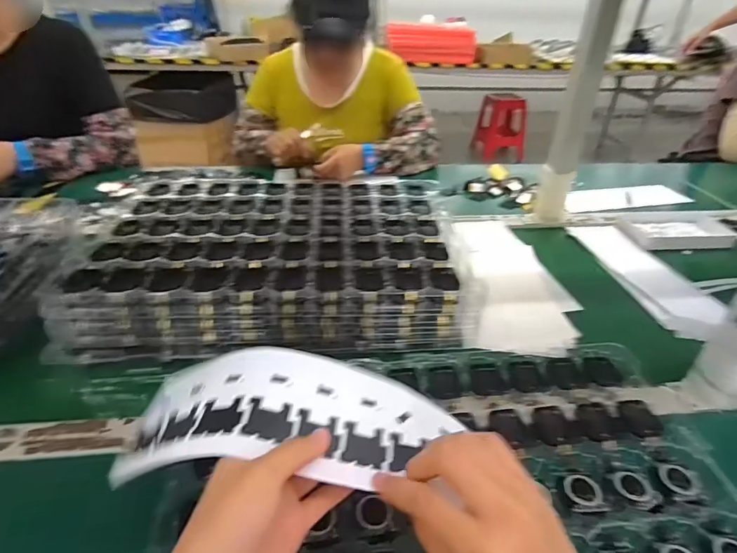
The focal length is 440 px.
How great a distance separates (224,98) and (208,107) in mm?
101

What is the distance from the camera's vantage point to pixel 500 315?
607 millimetres

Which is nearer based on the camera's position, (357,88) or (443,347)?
(443,347)

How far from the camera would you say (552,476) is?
0.395 m

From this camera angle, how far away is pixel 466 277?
1.793 ft

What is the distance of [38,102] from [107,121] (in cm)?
19.7

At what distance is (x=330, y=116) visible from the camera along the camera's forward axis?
3.563ft

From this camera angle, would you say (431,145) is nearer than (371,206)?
No

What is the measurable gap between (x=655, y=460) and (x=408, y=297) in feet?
0.928

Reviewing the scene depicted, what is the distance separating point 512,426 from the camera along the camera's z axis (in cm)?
43.2

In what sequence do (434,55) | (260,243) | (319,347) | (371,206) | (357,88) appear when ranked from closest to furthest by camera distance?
(319,347), (260,243), (371,206), (357,88), (434,55)

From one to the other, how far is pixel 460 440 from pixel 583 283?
1.852 feet

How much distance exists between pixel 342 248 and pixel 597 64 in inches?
20.02

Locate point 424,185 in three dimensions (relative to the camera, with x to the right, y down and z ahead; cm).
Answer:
(9.6, -15.7, 75.5)

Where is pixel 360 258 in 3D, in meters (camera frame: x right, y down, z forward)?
(-0.010, -0.023, 0.563)

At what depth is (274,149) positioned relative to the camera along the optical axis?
98.8cm

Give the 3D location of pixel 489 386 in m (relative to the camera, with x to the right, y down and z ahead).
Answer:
(0.131, 0.119, 0.474)

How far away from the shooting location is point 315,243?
592 millimetres

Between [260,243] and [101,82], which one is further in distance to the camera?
[101,82]

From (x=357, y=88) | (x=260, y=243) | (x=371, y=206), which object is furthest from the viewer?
(x=357, y=88)

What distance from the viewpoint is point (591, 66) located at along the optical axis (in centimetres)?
69.8

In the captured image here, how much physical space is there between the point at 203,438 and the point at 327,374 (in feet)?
0.301

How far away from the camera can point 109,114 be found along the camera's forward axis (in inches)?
40.00
